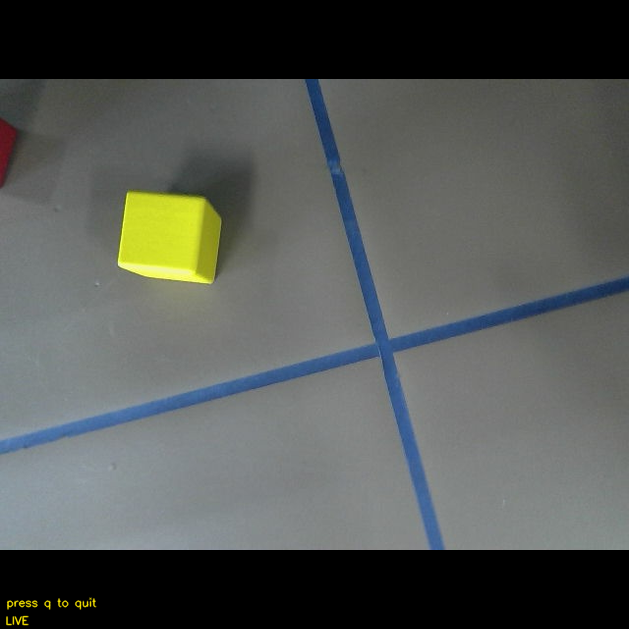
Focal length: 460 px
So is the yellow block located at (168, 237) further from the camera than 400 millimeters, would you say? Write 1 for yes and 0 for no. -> 0
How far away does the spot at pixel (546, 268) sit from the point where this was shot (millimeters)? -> 324 millimeters
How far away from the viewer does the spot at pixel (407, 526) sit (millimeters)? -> 314 millimeters
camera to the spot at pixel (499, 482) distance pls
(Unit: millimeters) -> 315 millimeters
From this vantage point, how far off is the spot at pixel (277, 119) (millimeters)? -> 336 millimeters
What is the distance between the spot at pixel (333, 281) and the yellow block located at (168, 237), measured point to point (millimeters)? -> 116 millimeters
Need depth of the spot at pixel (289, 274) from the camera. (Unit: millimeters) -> 328 millimeters
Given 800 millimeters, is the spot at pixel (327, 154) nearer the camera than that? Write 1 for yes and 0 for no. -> 1
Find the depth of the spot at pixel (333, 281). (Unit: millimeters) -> 327 millimeters
